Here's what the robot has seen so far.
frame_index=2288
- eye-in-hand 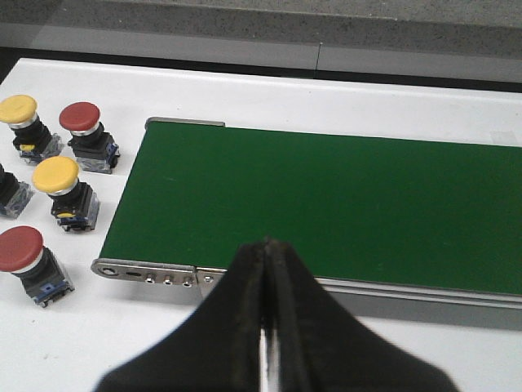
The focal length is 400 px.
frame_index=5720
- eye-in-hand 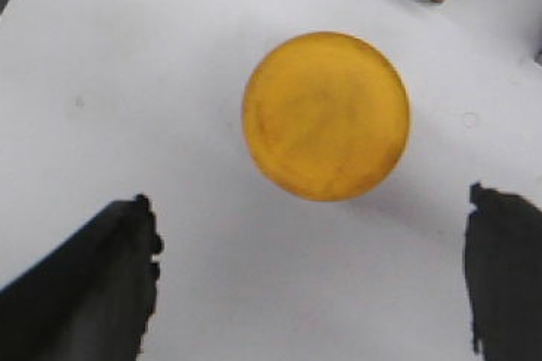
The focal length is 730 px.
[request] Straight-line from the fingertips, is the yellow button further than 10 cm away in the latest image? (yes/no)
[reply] no
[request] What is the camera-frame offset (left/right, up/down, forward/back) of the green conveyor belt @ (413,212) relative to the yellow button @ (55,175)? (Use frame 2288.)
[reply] right: 30.4 cm, down: 3.2 cm and back: 0.9 cm
